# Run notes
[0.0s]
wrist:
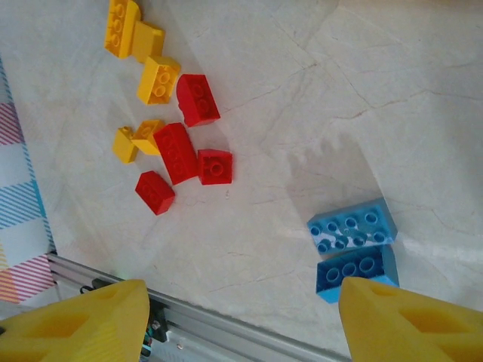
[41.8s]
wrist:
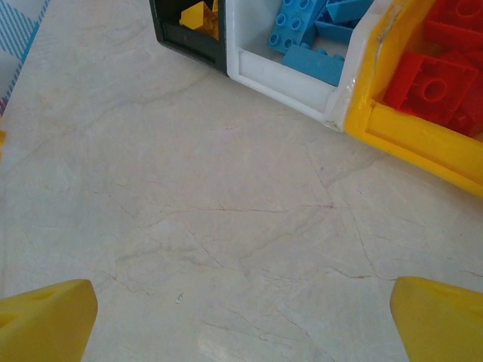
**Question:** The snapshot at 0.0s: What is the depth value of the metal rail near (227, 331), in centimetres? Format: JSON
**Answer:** {"estimate_cm": 38.9}

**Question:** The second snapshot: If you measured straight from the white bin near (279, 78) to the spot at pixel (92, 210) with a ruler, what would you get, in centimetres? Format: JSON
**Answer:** {"estimate_cm": 27.3}

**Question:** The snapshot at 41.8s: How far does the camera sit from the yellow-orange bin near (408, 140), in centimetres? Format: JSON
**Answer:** {"estimate_cm": 17.7}

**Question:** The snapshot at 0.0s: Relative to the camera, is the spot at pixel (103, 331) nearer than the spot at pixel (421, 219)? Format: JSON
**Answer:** {"estimate": true}

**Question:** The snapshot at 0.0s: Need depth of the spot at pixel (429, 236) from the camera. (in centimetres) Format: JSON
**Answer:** {"estimate_cm": 22.3}

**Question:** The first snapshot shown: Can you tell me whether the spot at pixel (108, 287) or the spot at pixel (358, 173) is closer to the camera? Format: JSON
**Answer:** {"estimate": "spot at pixel (108, 287)"}

